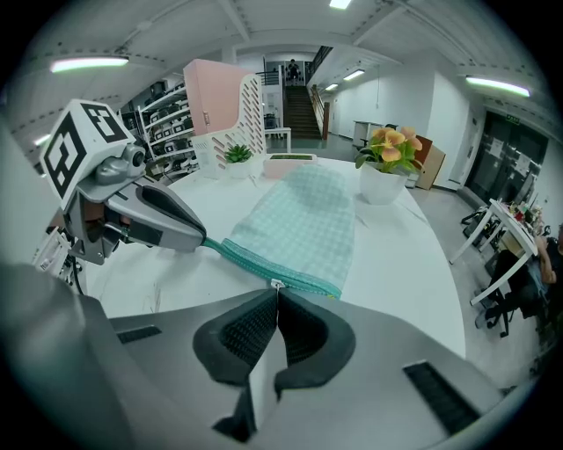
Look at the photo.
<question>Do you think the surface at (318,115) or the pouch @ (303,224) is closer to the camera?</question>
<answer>the pouch @ (303,224)</answer>
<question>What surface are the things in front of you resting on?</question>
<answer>They are resting on a white table with a rounded edge.</answer>
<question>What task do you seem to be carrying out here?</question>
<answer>Handling a zippered pouch</answer>
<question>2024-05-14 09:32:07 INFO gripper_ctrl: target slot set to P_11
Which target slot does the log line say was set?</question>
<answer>The log line says the target slot was set to P_11.</answer>
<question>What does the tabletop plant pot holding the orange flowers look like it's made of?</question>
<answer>White plastic or ceramic</answer>
